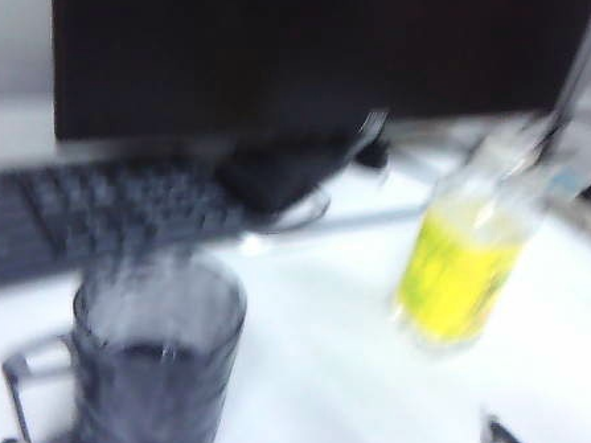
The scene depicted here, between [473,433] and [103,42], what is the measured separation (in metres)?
0.340

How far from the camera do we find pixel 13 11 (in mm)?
448

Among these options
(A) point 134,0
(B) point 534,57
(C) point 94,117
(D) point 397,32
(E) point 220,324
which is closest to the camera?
(E) point 220,324

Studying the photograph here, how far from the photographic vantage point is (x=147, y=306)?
323 millimetres

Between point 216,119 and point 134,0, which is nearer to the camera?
point 134,0

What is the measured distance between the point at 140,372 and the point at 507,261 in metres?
0.239

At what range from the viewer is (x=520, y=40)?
1.925ft

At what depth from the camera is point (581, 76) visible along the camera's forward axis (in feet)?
2.842

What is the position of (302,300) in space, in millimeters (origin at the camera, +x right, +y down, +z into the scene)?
(5, 60, 451)

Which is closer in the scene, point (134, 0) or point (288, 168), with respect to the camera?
point (134, 0)

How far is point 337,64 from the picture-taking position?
0.490 m

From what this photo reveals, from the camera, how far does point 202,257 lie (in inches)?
18.57

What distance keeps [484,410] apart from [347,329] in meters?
0.105

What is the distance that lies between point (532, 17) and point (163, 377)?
1.663 feet

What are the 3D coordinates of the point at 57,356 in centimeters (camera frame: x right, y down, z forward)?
(-14.1, 8.0, 36.2)

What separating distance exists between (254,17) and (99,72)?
11.5cm

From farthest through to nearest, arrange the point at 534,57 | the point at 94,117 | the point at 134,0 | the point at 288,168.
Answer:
the point at 534,57
the point at 288,168
the point at 94,117
the point at 134,0

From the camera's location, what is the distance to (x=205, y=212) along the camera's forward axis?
0.479 m

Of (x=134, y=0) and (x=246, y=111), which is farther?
(x=246, y=111)

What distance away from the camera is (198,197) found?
0.494m

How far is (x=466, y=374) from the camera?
1.369 feet

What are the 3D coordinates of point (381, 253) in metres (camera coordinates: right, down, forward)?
(0.076, 0.028, 0.529)

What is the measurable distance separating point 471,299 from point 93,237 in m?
0.261
